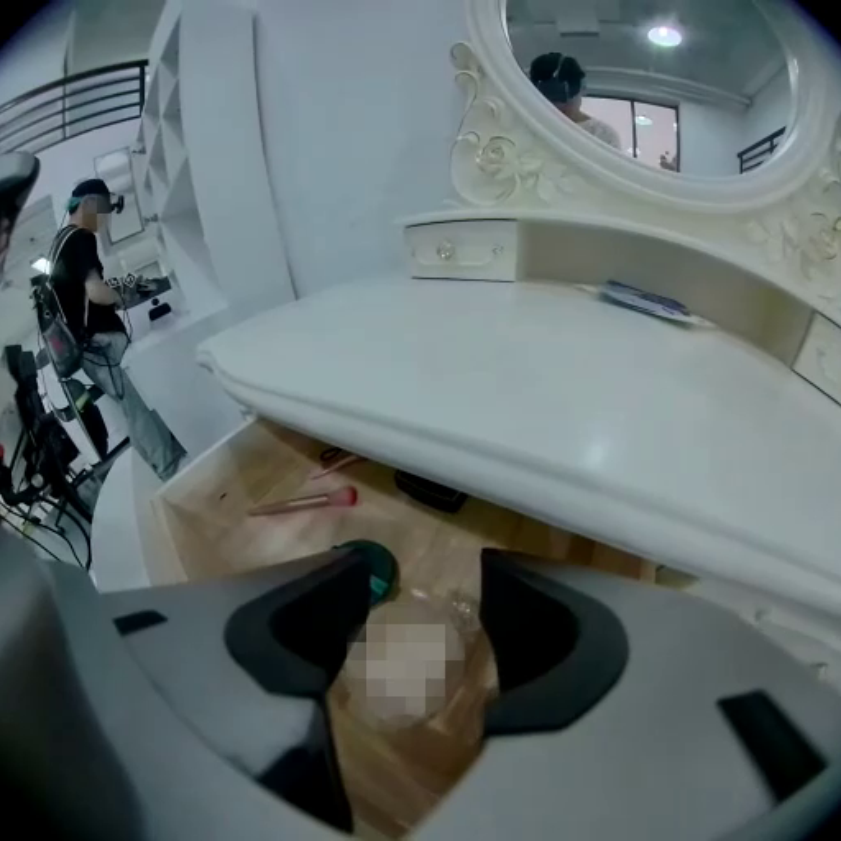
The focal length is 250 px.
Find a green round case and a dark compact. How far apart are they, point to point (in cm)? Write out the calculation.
Green round case: pixel (378, 565), depth ~ 17.3 cm
Dark compact: pixel (432, 491), depth ~ 20.8 cm
Gap in the image plane ~ 6.5 cm
Depth gap = 20.8 - 17.3 = 3.5 cm
Total distance = sqrt(gap in the image plane**2 + depth gap**2) = sqrt(6.5**2 + 3.5**2) = 7.4 cm
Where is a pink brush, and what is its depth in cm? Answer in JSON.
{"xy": [304, 501], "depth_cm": 21.8}
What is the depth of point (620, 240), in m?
0.238
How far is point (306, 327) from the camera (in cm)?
21.3
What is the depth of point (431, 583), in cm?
16.5
